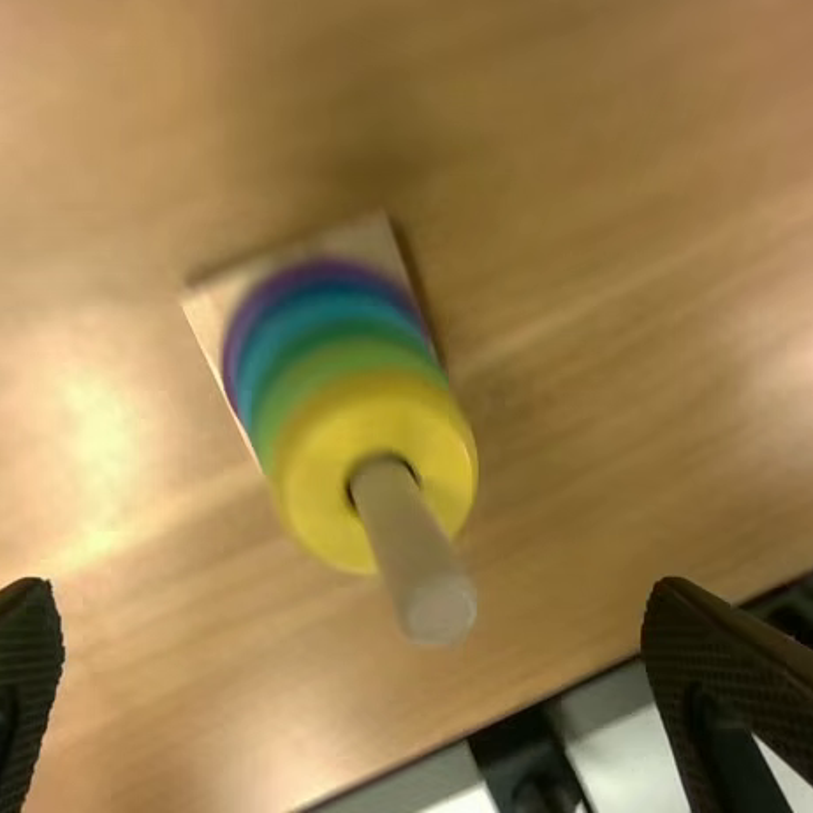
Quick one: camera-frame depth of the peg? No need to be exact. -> Approximately 0.12 m.
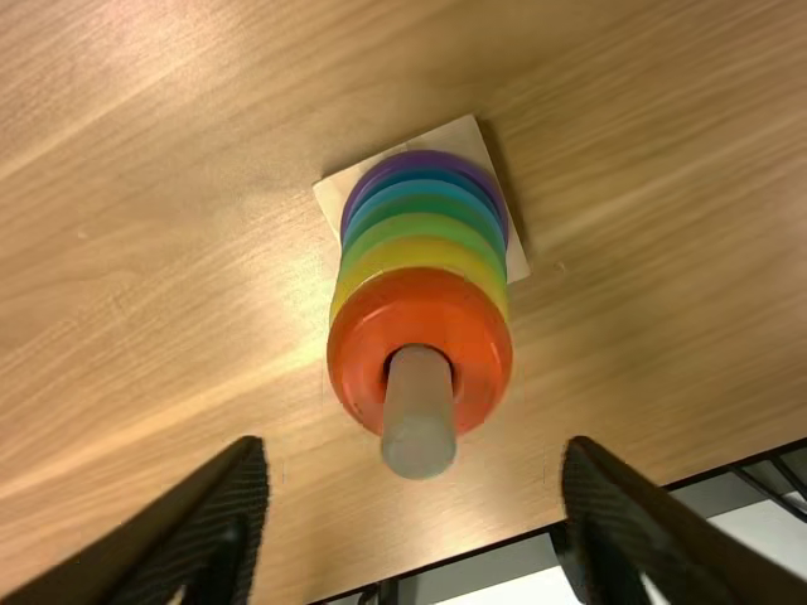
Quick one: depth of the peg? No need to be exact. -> Approximately 0.09 m.
